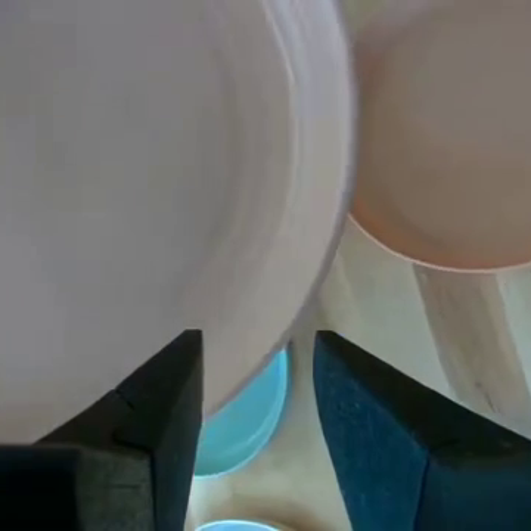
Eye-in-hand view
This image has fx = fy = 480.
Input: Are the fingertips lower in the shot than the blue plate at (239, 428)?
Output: No.
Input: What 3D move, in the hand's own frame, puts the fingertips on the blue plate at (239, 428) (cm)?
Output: Measured from the fingertips in the tool frame, the blue plate at (239, 428) lies 0.3 centimeters to the right, 19.0 centimeters down and 21.4 centimeters forward.
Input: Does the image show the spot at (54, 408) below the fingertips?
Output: Yes.
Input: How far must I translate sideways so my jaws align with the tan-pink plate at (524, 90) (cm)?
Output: 16.8 centimeters to the right to line up with the tan-pink plate at (524, 90).
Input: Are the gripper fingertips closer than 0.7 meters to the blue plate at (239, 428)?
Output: Yes.
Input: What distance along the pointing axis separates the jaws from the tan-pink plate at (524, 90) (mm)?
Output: About 203 millimeters.
